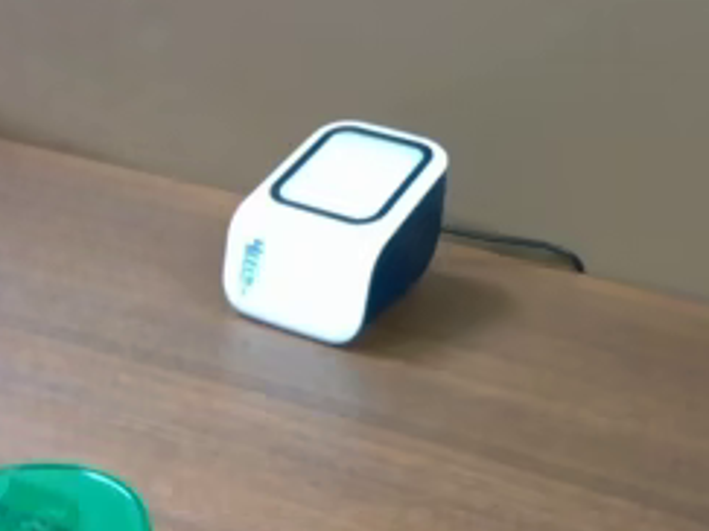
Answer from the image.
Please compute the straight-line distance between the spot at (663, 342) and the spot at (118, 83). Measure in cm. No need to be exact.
44cm
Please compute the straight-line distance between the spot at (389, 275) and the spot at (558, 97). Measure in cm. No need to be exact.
17cm
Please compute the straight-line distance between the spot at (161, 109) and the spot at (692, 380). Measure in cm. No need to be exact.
44cm
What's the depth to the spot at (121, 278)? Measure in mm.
594mm
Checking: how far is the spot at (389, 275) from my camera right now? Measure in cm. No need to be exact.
54cm
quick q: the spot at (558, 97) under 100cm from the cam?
yes
